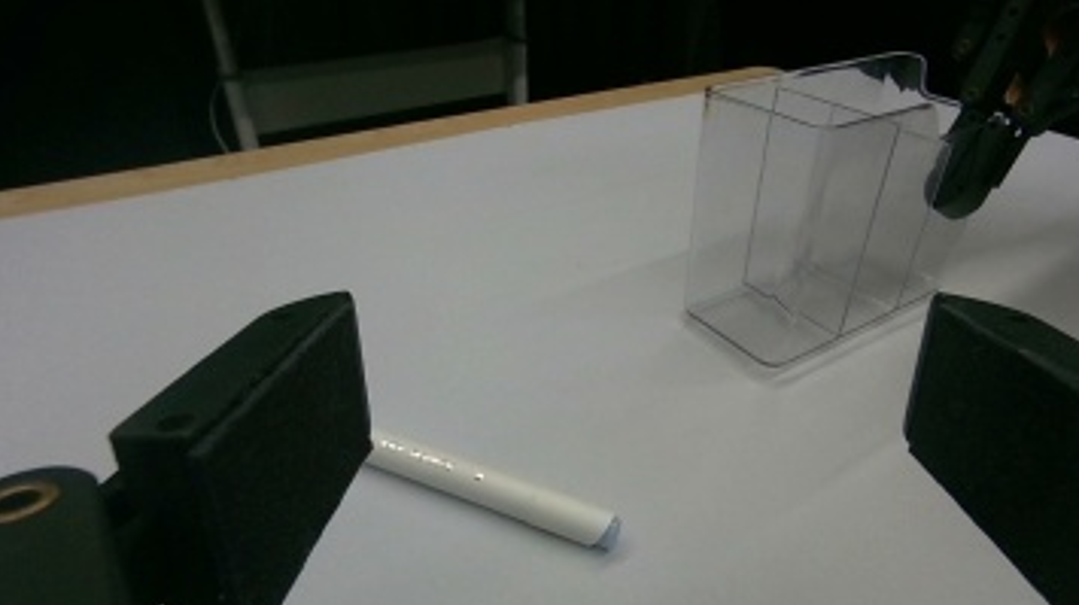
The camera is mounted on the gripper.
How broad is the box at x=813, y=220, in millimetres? 95 millimetres
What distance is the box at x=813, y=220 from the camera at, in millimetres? 236 millimetres
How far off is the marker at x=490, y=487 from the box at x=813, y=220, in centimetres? 14.7 centimetres
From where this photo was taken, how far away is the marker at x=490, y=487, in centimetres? 22.0 centimetres
